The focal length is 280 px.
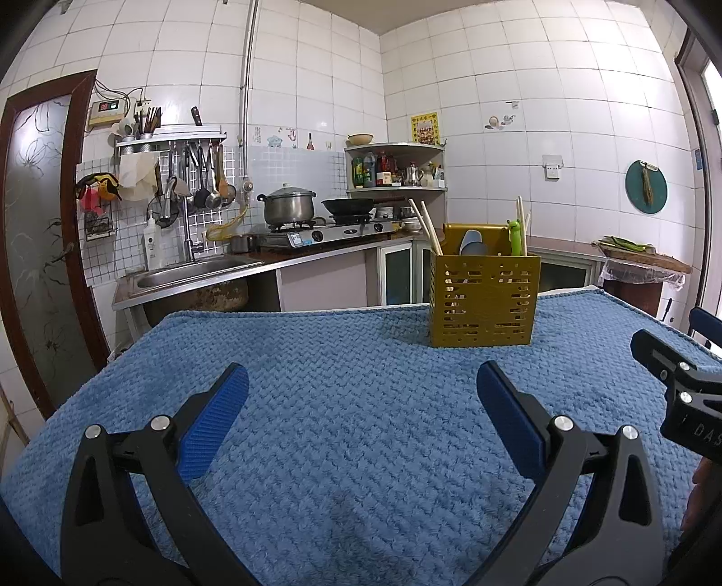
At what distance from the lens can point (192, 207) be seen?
1126 millimetres

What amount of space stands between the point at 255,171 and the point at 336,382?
148.2 cm

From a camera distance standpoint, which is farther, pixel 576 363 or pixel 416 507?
pixel 576 363

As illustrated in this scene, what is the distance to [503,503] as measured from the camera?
134mm

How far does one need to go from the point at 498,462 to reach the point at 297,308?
3.507 feet

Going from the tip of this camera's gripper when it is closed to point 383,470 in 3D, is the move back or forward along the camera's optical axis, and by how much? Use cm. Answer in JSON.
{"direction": "forward", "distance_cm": 5.6}

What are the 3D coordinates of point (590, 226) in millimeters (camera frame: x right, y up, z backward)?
(1473, 390, -1310)

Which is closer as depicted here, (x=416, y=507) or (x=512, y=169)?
(x=416, y=507)

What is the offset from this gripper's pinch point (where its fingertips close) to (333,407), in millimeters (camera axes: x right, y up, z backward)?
(-28, -88, -136)

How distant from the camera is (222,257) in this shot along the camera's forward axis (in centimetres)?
123.6

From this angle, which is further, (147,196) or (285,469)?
(147,196)

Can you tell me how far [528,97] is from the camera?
1321 millimetres

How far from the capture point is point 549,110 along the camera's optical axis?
1251 mm

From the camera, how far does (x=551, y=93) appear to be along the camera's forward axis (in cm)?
119.3

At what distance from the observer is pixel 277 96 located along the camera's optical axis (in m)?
1.399

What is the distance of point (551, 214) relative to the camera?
1.486 metres

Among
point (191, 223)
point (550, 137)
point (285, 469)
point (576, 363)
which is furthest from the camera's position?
point (550, 137)

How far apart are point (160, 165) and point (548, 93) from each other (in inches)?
93.04

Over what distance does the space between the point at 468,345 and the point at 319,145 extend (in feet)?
5.815

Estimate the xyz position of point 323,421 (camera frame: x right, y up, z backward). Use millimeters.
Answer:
(-35, -129, -245)

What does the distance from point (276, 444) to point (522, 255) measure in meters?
0.399

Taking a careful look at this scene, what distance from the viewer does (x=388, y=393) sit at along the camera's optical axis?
0.286 meters

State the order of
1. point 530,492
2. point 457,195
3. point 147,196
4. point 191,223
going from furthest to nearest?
1. point 457,195
2. point 191,223
3. point 147,196
4. point 530,492

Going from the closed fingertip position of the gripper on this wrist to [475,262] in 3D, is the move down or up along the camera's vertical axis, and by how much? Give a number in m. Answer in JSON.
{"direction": "up", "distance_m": 0.067}

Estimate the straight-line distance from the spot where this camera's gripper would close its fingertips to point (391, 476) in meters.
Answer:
0.124

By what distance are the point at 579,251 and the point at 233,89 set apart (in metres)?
2.044

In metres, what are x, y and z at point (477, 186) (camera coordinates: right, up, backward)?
(0.846, 0.736, -1.809)
